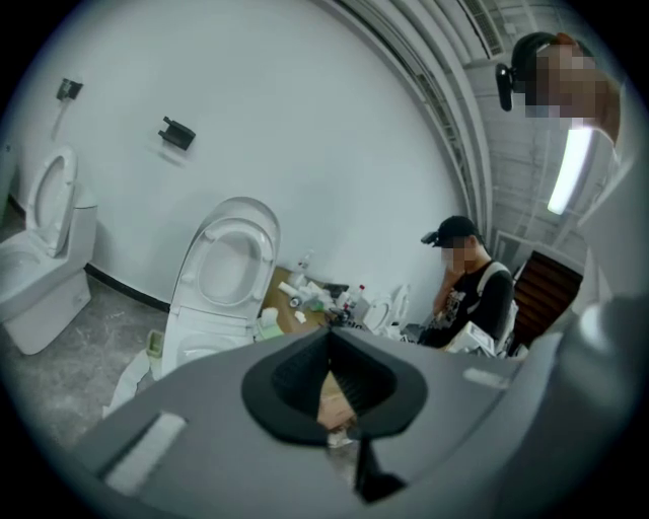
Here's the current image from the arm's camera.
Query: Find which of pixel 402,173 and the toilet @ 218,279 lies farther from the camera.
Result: Pixel 402,173.
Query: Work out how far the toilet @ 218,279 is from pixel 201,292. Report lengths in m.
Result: 0.100 m.
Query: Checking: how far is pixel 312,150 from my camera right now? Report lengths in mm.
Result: 823 mm.
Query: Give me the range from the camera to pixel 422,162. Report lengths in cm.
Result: 127.2 cm.
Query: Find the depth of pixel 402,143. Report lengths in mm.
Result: 1083 mm.
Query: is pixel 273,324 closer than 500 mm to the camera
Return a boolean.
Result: True
